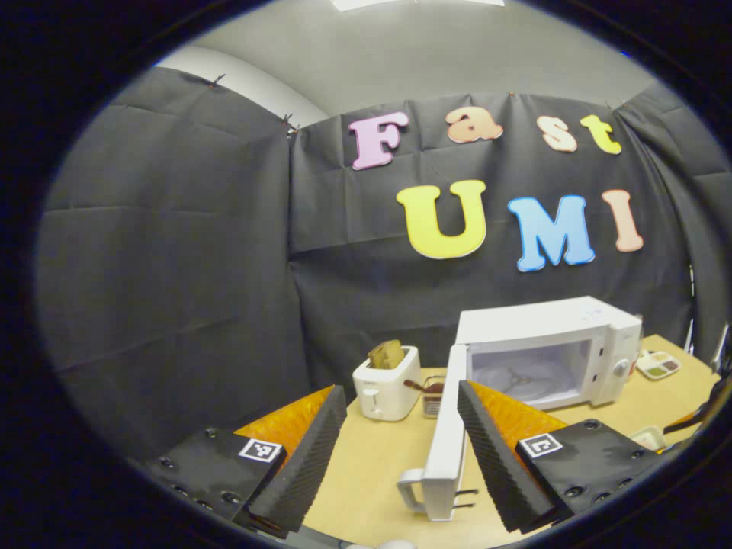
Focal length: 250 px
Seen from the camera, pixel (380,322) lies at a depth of 92.9 centimetres.
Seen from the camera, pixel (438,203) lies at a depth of 91.2 centimetres.
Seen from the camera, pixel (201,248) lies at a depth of 65.7 centimetres.
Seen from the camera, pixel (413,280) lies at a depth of 90.4 centimetres.
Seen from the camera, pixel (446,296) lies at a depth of 86.7 centimetres.
